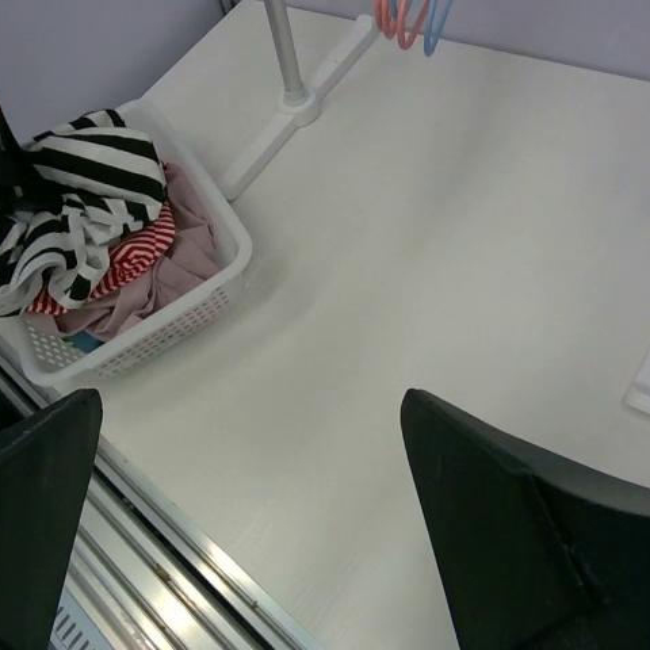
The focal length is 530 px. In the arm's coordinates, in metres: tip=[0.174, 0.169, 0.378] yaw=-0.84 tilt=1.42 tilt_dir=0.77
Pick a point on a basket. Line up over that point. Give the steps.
Basket: at (210, 291)
Where the gripper would land: (378, 565)
Offset right in the picture ≈ -0.121 m
Offset up in the picture ≈ 0.239 m
Picture right, in the arm's axes = (cos(yaw), sin(yaw)) = (cos(-0.84), sin(-0.84)) = (0.667, -0.745)
Picture up, in the arm's axes = (-sin(yaw), cos(yaw)) = (0.745, 0.667)
Move = offset right × picture right + offset up × picture up = -0.121 × (0.667, -0.745) + 0.239 × (0.745, 0.667) = (0.097, 0.250) m
Goal = tip + move = (0.174, 0.169) + (0.097, 0.250) = (0.271, 0.419) m
Distance to move = √(0.097² + 0.250²) = 0.268 m
Lined up before moving (within 0.02 m)? 0.268 ≥ 0.02, so no
